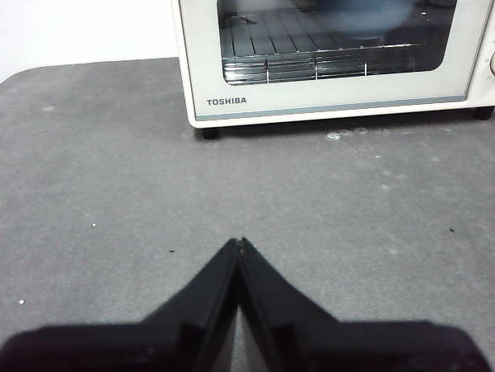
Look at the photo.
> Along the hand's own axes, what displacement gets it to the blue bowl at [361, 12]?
Right by 11.6 cm, up by 9.0 cm and forward by 27.9 cm
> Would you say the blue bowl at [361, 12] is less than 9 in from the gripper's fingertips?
No
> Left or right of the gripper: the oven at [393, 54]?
Right
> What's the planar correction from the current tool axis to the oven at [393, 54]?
Right by 15.4 cm and up by 5.2 cm
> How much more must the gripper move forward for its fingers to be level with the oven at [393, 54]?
28.8 cm
